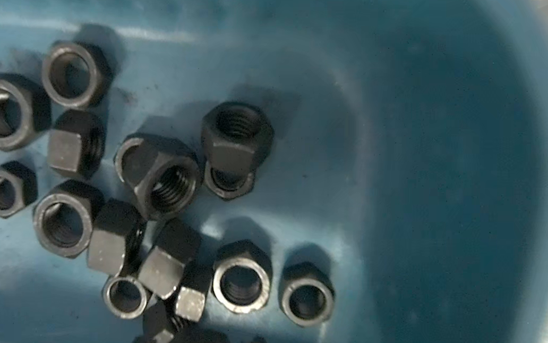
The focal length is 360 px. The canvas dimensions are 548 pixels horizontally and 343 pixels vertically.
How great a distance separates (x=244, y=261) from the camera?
0.413 ft

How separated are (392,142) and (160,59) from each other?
0.081m

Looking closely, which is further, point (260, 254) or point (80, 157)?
point (260, 254)

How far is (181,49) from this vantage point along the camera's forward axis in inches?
4.71

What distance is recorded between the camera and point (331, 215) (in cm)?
13.6

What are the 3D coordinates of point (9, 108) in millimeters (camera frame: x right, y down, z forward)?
(-99, -22, 115)

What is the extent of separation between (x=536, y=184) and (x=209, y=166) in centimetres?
8.1

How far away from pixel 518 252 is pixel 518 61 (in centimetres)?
3.2

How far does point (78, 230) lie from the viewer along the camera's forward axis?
0.415 ft

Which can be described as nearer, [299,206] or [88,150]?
[88,150]

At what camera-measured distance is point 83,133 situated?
0.105m

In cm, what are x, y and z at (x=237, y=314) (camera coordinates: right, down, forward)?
(-1.6, 5.3, 14.4)

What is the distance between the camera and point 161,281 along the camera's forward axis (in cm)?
11.5

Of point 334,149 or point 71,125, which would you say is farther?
point 334,149

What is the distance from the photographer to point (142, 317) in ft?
0.452

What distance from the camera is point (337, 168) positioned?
5.17 inches

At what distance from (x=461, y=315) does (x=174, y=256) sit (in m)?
0.076

